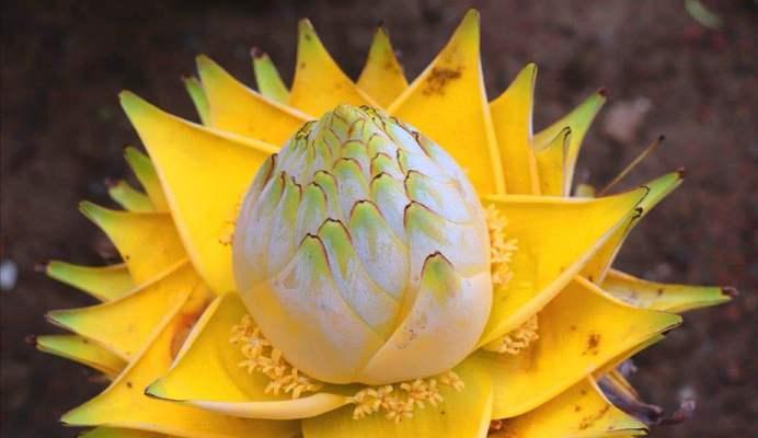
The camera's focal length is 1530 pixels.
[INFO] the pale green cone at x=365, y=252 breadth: 7.4 centimetres
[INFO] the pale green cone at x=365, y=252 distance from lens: 43.7 centimetres
